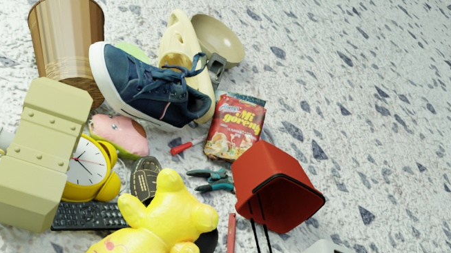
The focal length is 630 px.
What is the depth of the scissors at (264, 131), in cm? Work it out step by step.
Opposite edges: (242, 94), (275, 145)
Real size across the line of sight ≈ 13.3 cm
Size in pixels = √((275 - 242)² + (145 - 94)²) = 61 px
Depth = focal length × real size / size in pixels = 630 × 13.3 / 61 = 137.4 cm
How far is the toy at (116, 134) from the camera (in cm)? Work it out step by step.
Opposite edges: (93, 114), (148, 154)
Real size across the line of sight ≈ 11.3 cm
Size in pixels = √((148 - 93)² + (154 - 114)²) = 68 px
Depth = focal length × real size / size in pixels = 630 × 11.3 / 68 = 104.7 cm
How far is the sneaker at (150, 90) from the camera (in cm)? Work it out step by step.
Opposite edges: (92, 76), (211, 99)
Real size across the line of sight ≈ 20.4 cm
Size in pixels = √((211 - 92)² + (99 - 76)²) = 121 px
Depth = focal length × real size / size in pixels = 630 × 20.4 / 121 = 106.2 cm
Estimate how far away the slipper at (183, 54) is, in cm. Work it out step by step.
Opposite edges: (168, 19), (210, 120)
Real size across the line of sight ≈ 21.8 cm
Size in pixels = √((210 - 168)² + (120 - 19)²) = 109 px
Depth = focal length × real size / size in pixels = 630 × 21.8 / 109 = 126.0 cm
